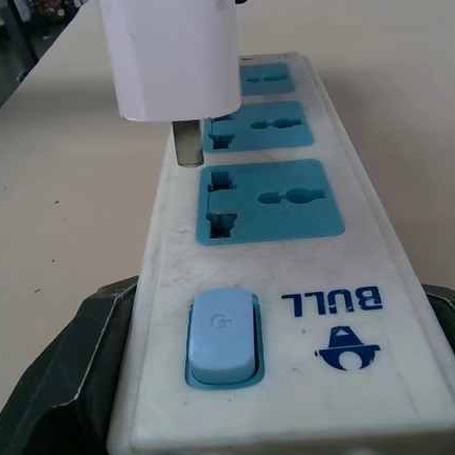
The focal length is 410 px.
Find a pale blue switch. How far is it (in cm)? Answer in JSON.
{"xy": [221, 337], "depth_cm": 6.8}
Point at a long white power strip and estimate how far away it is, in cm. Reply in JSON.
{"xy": [276, 315], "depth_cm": 7.3}
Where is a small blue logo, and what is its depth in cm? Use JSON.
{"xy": [349, 346], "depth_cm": 6.7}
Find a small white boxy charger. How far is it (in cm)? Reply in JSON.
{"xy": [173, 58], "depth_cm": 7.5}
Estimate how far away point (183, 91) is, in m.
0.079
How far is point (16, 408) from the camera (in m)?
0.059
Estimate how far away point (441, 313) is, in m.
0.076
